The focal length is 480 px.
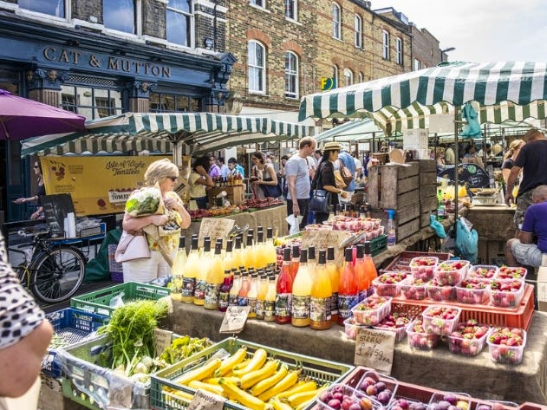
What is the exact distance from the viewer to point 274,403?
2.41 meters

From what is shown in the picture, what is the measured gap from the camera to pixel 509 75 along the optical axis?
500 cm

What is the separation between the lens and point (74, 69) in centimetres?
1219

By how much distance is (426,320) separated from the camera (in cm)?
257

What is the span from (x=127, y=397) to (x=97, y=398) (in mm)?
261

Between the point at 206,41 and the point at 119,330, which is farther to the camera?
the point at 206,41

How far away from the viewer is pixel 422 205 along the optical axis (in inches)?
236

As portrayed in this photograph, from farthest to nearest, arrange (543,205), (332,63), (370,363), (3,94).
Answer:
(332,63) > (3,94) > (543,205) > (370,363)

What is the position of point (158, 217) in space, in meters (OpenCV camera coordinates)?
(-1.06, 0.11, 4.66)

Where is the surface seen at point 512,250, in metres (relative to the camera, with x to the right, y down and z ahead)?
(2.72, 0.53, 5.22)

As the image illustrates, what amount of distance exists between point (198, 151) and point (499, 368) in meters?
11.0

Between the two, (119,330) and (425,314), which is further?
(119,330)

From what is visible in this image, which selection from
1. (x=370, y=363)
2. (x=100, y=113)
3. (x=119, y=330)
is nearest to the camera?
(x=370, y=363)

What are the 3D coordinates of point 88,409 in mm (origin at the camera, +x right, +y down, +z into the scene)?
(-1162, 1304, 3279)

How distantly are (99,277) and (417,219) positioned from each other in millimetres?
5280

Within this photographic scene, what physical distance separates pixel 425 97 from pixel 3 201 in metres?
9.76

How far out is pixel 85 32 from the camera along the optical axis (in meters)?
12.0

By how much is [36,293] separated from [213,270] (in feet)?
16.0

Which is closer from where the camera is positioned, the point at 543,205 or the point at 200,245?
the point at 200,245

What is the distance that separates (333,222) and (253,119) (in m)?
5.82

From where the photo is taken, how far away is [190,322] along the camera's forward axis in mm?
3414

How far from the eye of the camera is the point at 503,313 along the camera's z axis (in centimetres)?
267

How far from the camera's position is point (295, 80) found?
64.7ft
